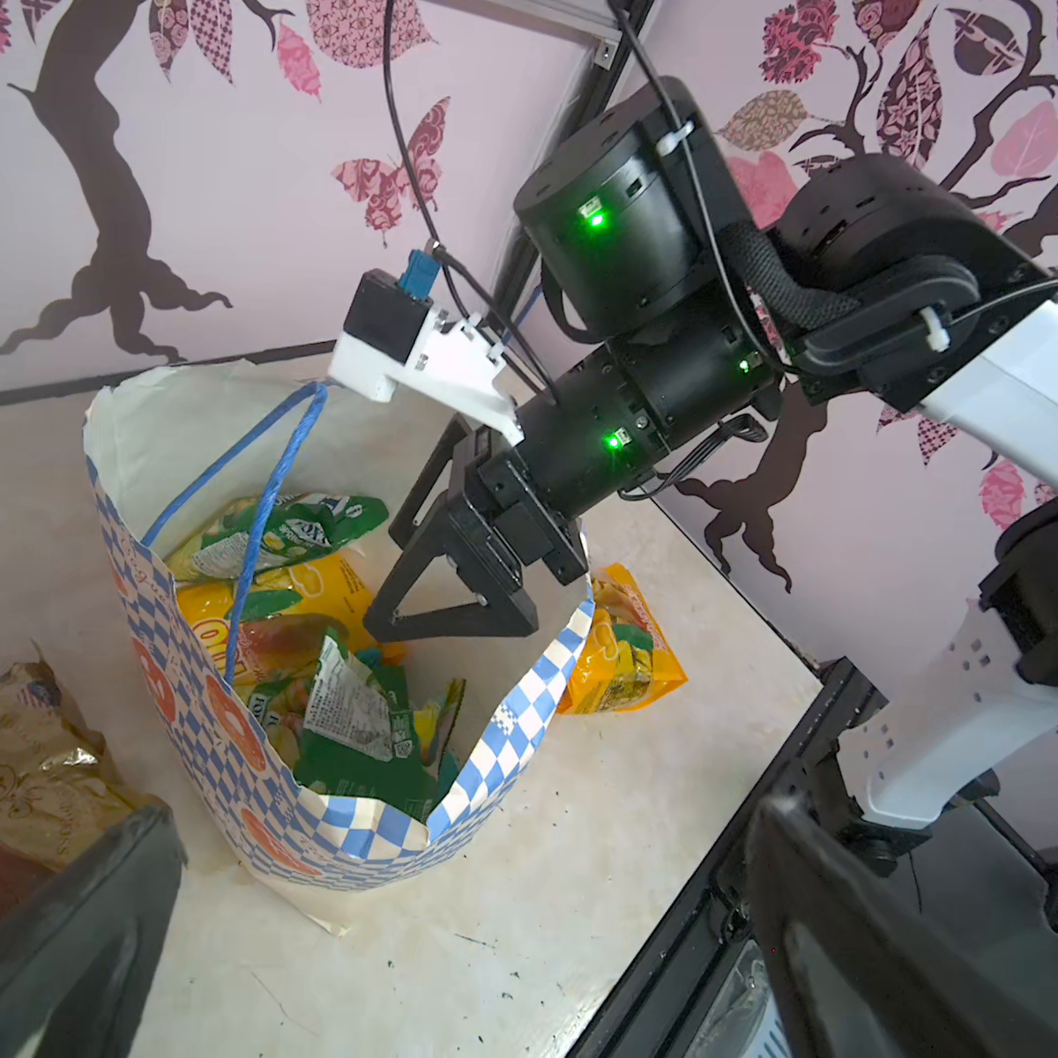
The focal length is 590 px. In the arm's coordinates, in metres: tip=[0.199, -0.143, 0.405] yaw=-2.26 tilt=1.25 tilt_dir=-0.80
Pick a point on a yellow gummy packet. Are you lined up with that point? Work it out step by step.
Yellow gummy packet: at (304, 585)
Spot straight below the gripper: (250, 1045)
Error right in the picture ≈ -0.023 m (measured in the arm's xy plane; from this camera angle, the point appears right of the landing spot)
Error up in the picture ≈ 0.276 m
Picture right, in the arm's axes = (cos(yaw), sin(yaw)) = (cos(-2.26), sin(-2.26)) = (-0.636, -0.772)
Picture up, in the arm's axes = (-sin(yaw), cos(yaw)) = (0.772, -0.636)
Move = error right × picture right + error up × picture up = -0.023 × (-0.636, -0.772) + 0.276 × (0.772, -0.636) = (0.228, -0.158) m
Target = tip + move = (0.199, -0.143) + (0.228, -0.158) = (0.427, -0.301) m
Length of the move = √(0.228² + (-0.158)²) = 0.277 m
Lined up (within 0.02 m)? 0.277 ≥ 0.02, so no
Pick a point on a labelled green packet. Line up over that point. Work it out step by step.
Labelled green packet: at (361, 723)
Spot straight below the gripper: (250, 1045)
Error right in the picture ≈ 0.028 m
Error up in the picture ≈ 0.144 m
Picture right, in the arm's axes = (cos(yaw), sin(yaw)) = (cos(-2.26), sin(-2.26)) = (-0.636, -0.772)
Picture up, in the arm's axes = (-sin(yaw), cos(yaw)) = (0.772, -0.636)
Move = error right × picture right + error up × picture up = 0.028 × (-0.636, -0.772) + 0.144 × (0.772, -0.636) = (0.093, -0.113) m
Target = tip + move = (0.199, -0.143) + (0.093, -0.113) = (0.292, -0.256) m
Length of the move = √(0.093² + (-0.113)²) = 0.146 m
Lined up before the move (within 0.02 m)? 0.146 ≥ 0.02, so no
